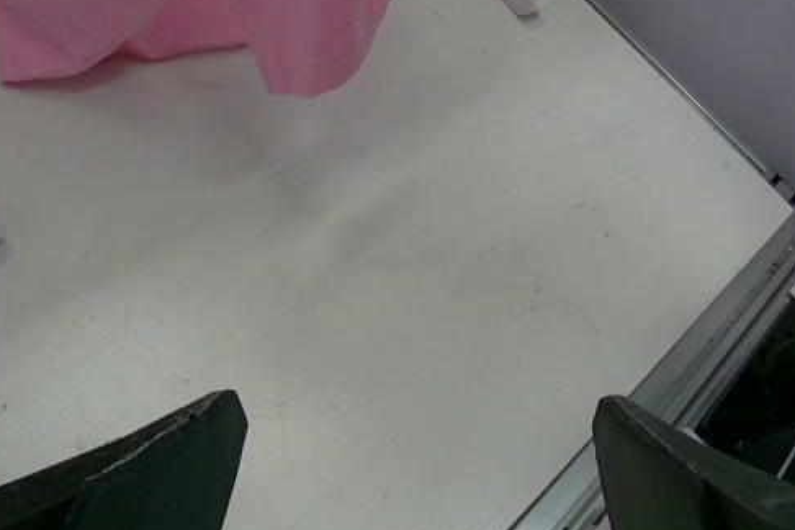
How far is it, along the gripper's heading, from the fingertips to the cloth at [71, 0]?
33.3 cm.
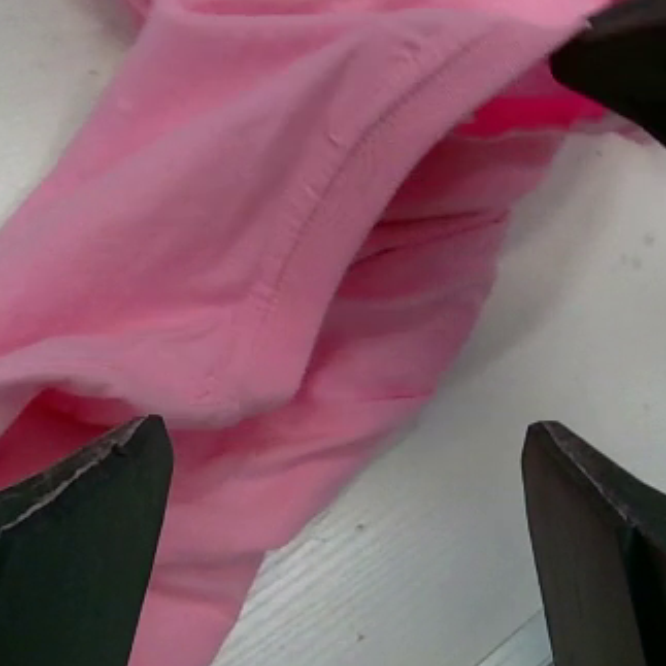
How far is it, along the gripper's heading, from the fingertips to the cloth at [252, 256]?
8.7 cm.
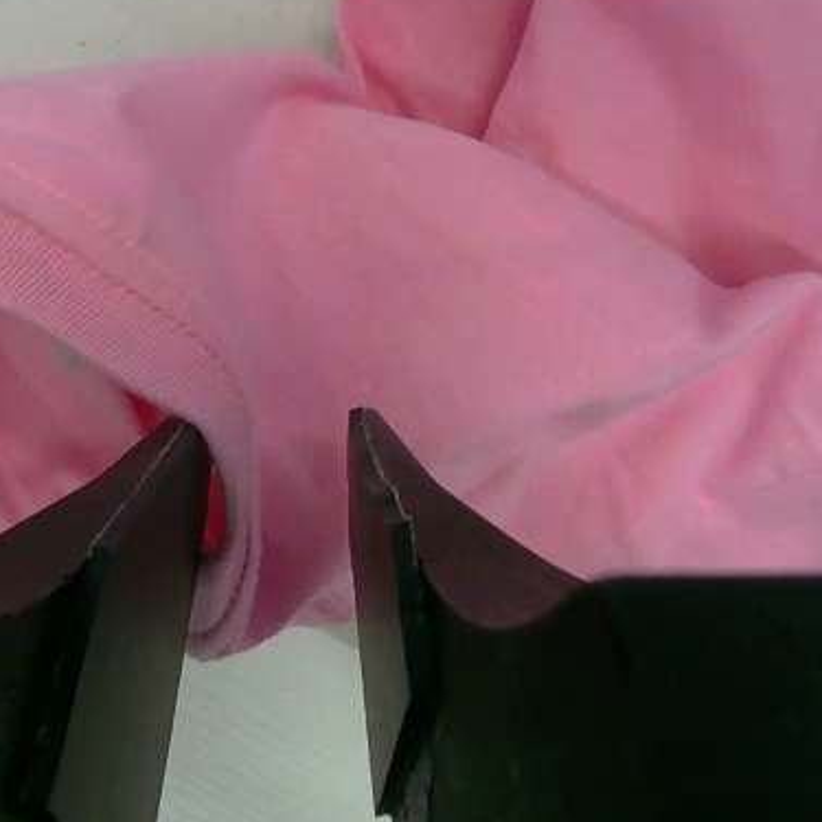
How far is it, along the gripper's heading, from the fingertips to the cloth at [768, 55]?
9.6 cm.
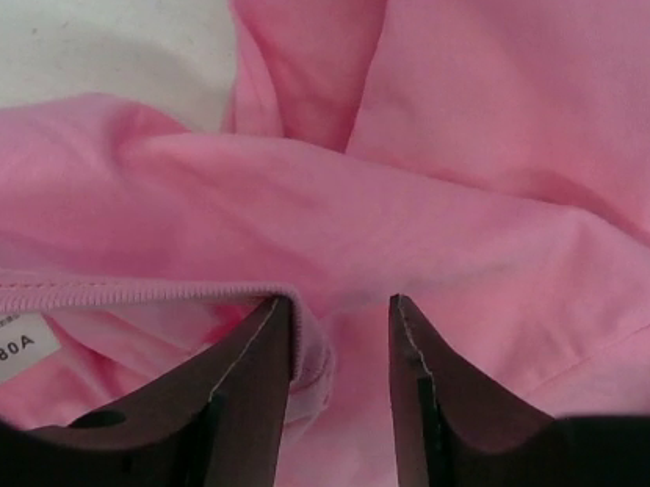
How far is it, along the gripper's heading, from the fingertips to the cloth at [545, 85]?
6.9 cm.
